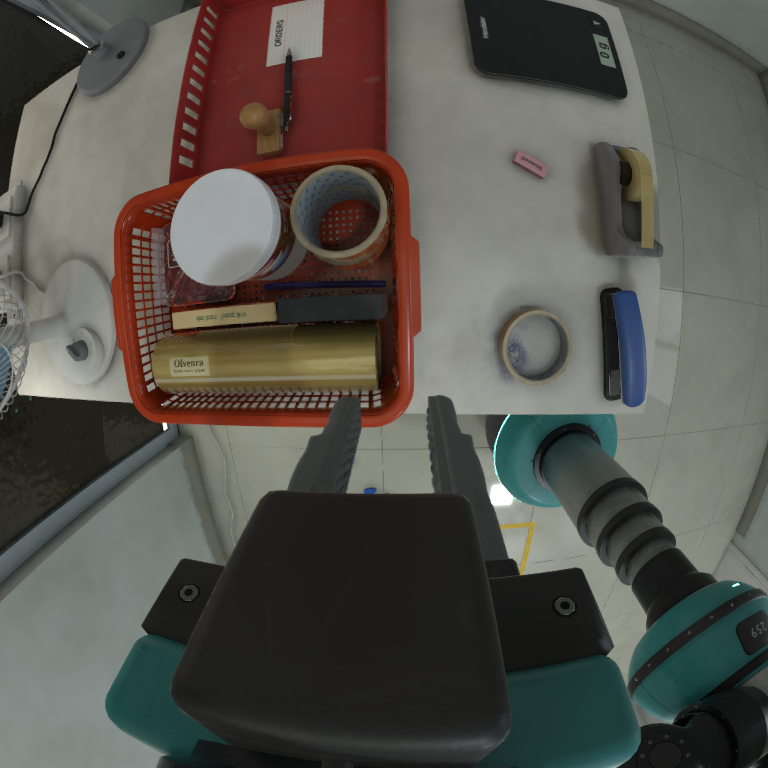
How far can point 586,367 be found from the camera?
0.412 metres

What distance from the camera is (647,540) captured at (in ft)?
1.375

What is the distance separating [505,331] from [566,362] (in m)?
0.086

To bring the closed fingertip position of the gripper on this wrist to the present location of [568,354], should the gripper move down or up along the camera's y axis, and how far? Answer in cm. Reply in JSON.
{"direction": "up", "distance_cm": 4.8}

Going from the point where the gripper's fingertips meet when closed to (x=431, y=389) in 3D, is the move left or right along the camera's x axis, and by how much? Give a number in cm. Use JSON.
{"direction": "right", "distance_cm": 5.3}

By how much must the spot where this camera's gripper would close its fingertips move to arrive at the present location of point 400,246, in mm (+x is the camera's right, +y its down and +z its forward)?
(10, -136, 136)

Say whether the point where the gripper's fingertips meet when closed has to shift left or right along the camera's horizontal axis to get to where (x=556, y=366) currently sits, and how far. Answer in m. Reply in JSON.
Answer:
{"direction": "right", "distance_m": 0.205}

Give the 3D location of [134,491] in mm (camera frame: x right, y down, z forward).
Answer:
(-809, 349, 934)

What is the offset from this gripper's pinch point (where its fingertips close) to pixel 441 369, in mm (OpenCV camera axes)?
(64, -31, 257)

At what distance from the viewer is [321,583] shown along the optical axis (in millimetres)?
34

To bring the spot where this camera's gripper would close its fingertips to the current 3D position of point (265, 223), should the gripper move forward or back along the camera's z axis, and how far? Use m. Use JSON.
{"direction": "forward", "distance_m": 0.094}

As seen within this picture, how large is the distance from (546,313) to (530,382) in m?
0.083

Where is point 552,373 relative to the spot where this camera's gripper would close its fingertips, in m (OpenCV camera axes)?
(0.197, -0.026, 0.229)

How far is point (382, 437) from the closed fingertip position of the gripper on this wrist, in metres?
1.101

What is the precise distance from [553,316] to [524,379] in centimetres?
8.1

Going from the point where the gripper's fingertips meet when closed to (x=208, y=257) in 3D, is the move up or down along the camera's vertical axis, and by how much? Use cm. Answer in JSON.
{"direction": "up", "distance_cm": 12.3}

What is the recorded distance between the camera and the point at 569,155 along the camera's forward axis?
1.122 ft

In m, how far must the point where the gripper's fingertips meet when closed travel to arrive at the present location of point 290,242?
0.241

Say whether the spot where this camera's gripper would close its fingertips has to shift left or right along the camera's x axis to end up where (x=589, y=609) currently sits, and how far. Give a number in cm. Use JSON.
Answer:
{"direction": "right", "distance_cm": 3.0}

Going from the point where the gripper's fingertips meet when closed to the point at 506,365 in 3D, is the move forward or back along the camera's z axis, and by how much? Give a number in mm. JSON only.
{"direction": "forward", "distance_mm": 227}
